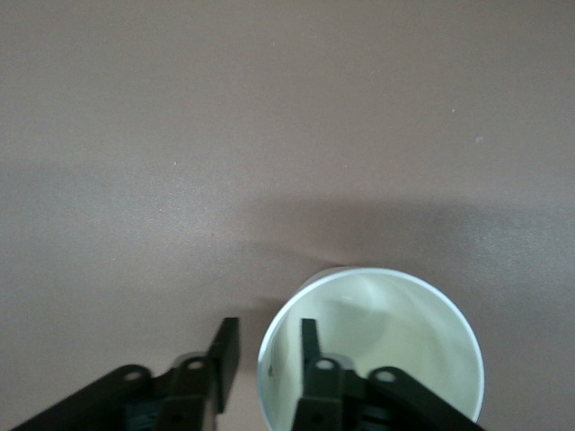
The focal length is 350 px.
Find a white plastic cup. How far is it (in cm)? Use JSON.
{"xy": [382, 318], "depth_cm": 19.8}
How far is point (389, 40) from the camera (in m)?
0.202
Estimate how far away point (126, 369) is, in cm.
11.5
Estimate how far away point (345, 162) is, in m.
0.202
